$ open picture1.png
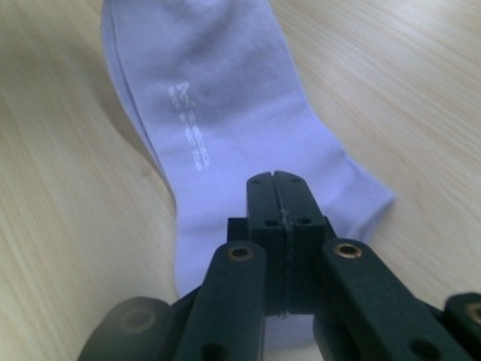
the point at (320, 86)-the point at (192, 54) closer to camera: the point at (192, 54)
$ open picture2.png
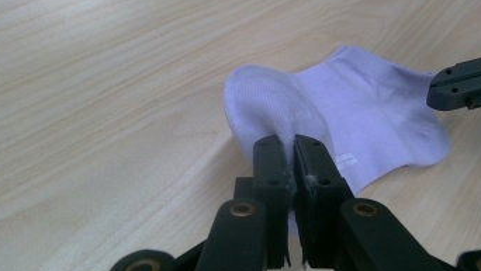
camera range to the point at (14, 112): 16.1 centimeters
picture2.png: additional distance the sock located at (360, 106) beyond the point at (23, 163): 4.8 centimeters
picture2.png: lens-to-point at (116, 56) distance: 18.7 centimeters
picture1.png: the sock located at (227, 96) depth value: 17.2 centimeters
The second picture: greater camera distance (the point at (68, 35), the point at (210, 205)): the point at (68, 35)
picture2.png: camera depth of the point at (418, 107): 20.7 centimeters
